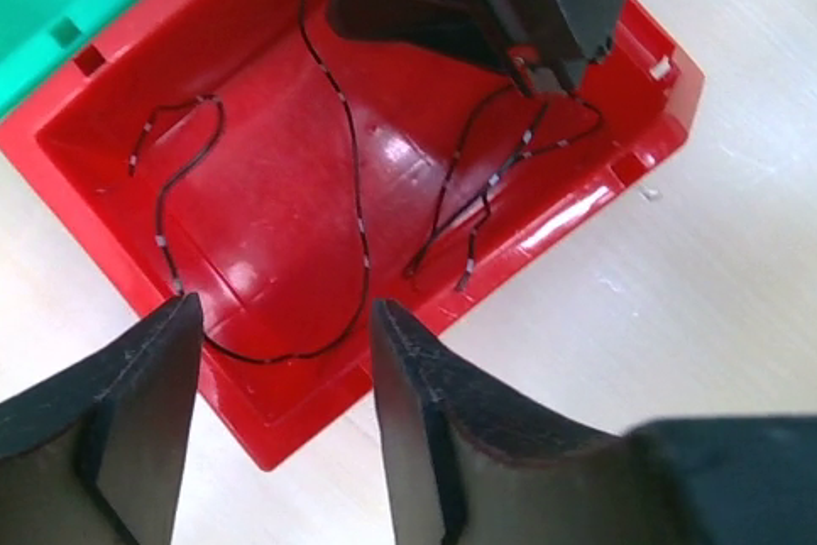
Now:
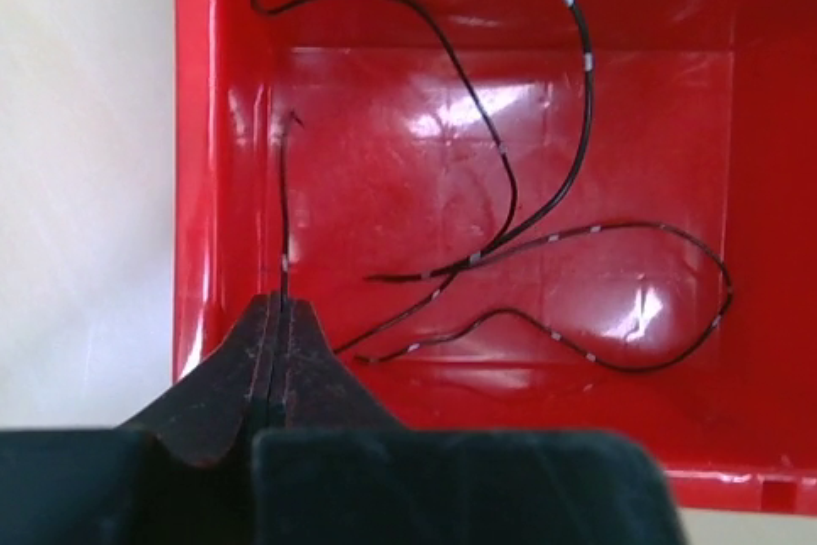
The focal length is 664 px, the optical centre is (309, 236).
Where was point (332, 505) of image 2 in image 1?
on the gripper
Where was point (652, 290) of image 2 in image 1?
hidden
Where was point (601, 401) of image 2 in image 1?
hidden
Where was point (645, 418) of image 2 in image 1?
hidden
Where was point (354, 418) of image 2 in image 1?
on the gripper
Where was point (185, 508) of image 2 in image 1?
on the gripper
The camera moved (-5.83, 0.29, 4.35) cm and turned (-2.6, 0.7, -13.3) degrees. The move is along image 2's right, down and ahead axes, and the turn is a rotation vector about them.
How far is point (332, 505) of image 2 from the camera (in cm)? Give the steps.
Match in image 1: it moves with the camera, so can't triangulate
Estimated depth ≈ 3.1 cm
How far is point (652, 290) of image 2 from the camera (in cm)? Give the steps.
Match in image 1: hidden, so can't triangulate
Estimated depth ≈ 20.3 cm
